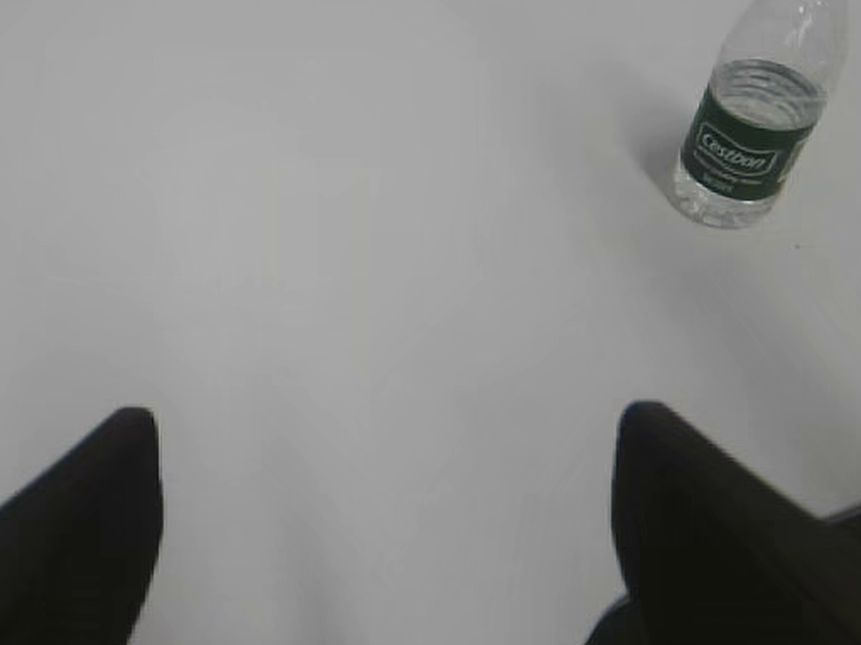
### By how much, and which way, is the bottle off to the side of the gripper (centimeters)? A rough figure will do. Don't use digits.
Twenty centimetres to the right

### how far forward along the gripper's pointing direction is the bottle relative to the finger tips
In centimeters, please. A rough figure will do. Don't use digits.
Thirty-one centimetres

